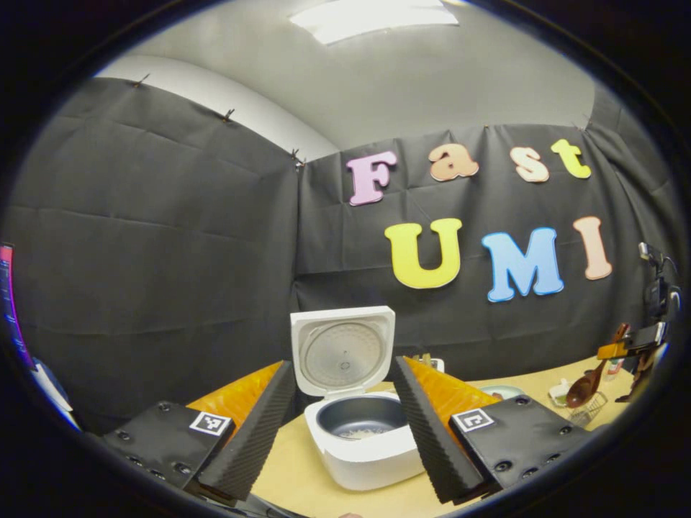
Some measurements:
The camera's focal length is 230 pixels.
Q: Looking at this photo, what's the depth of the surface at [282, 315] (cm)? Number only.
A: 114
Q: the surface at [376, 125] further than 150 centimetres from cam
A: yes
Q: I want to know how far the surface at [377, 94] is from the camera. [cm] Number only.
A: 192
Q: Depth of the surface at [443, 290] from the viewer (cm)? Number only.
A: 89
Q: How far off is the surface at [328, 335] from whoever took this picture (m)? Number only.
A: 0.50
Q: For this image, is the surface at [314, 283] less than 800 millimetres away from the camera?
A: no
